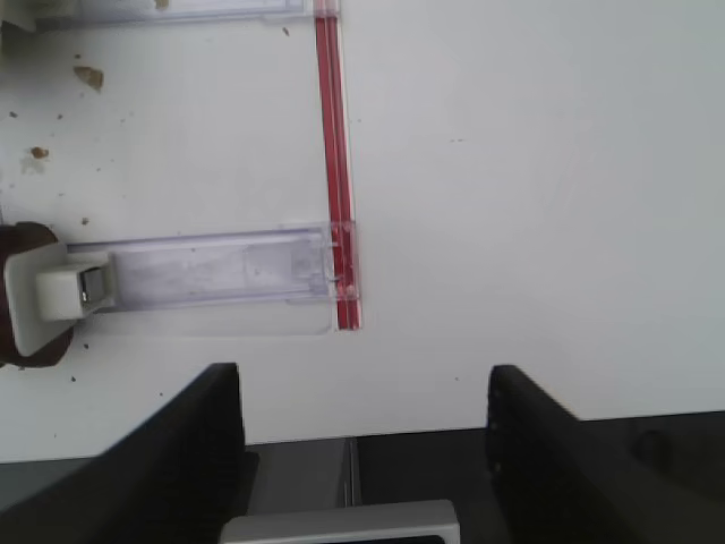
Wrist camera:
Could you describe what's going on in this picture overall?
The camera looks down on a white surface with clear plastic pieces and a long red strip on it. A rounded brown object with a white part attached sits at the left edge, and there are some brown specks above it. Two dark gripper fingers reach in from the bottom, and the right side of the surface is mostly empty.

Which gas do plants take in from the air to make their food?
Carbon dioxide

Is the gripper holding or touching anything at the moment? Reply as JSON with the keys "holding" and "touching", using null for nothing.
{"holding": null, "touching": null}

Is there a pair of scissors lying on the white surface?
No, there are no scissors on the white surface.

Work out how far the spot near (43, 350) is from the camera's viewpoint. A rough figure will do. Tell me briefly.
The spot near (43, 350) sits about 0.23 m away.

